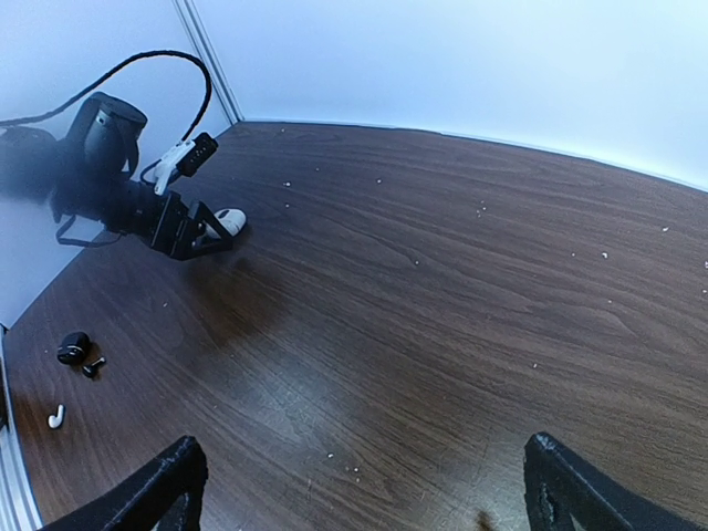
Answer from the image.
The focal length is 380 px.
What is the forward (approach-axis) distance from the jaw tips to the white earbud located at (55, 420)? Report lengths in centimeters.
14.7
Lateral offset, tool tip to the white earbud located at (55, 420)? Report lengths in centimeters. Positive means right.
-35.6
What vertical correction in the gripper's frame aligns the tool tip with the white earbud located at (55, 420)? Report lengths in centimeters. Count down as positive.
20.5
